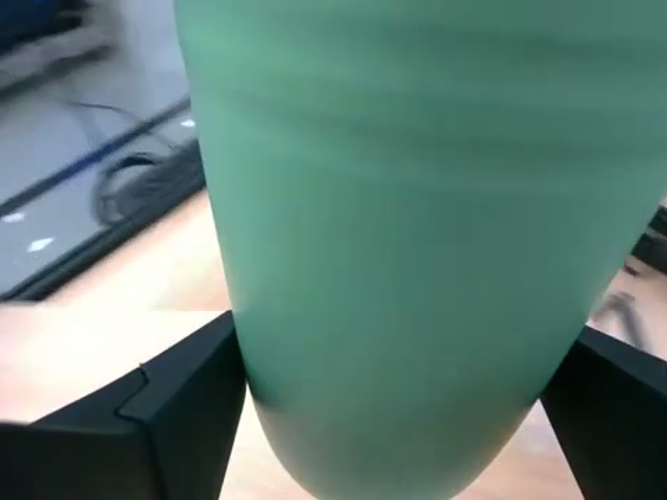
(1) Work out how far the surface at [24, 74] is from the camera's viewpoint. Answer in a sentence.
Solution: The depth of the surface at [24, 74] is 185.7 cm.
(2) I'd like to know the distance between the surface at [253, 302] and the surface at [435, 446]. Answer in a sentence.
Solution: Measured in 3D, the distance from the surface at [253, 302] to the surface at [435, 446] is 4.2 cm.
(3) Is the surface at [179, 114] nearer the camera than the surface at [435, 446], or is it the reverse? Answer in a sentence.
Solution: Looking at the surface at [179, 114] and the surface at [435, 446], what sits nearer the lens is the surface at [435, 446].
(4) In this picture, how far from the camera is the surface at [477, 457]? Answer in a sentence.
Solution: Judging by eye, the surface at [477, 457] is 8.8 cm from the camera.
(5) At what distance from the camera does the surface at [481, 340] appear? Answer in a sentence.
Solution: The surface at [481, 340] sits 6.5 cm from the camera.
(6) What's the distance to the surface at [157, 420] from the camera position? Answer in a sentence.
Solution: The surface at [157, 420] appears at a camera distance of 6.3 cm.
